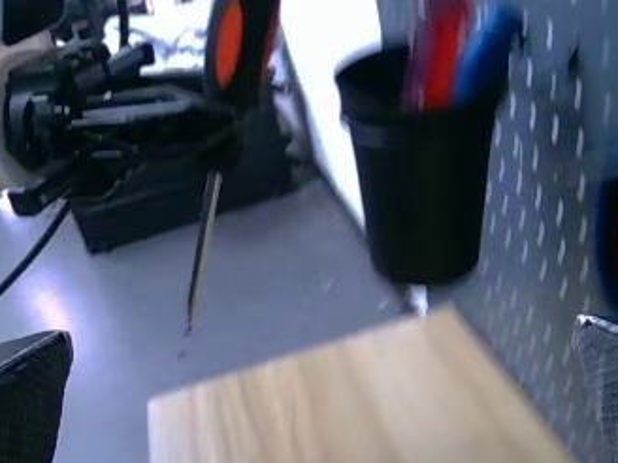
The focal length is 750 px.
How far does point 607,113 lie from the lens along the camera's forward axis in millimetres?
328

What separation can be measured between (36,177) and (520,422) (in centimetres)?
37.4

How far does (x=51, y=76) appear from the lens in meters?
0.334

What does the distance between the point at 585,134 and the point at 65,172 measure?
0.784 feet

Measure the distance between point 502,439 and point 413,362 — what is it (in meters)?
0.126

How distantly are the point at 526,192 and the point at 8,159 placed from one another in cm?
29.0

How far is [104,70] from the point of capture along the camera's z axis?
1.145ft

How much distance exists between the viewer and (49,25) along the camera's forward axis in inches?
13.48

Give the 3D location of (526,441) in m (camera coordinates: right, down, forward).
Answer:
(0.151, 0.146, 0.515)

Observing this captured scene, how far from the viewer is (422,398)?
0.583m

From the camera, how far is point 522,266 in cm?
51.5

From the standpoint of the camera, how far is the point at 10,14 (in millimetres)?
314

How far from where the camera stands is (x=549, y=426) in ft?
1.707

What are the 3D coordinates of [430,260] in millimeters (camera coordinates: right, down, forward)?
(64, 16, 397)

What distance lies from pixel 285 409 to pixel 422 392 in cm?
11.4

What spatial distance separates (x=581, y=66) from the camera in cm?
33.9

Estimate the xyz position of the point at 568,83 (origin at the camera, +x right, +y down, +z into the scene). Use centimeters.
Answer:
(11.8, -6.7, 35.5)

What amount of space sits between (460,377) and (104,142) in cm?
37.3
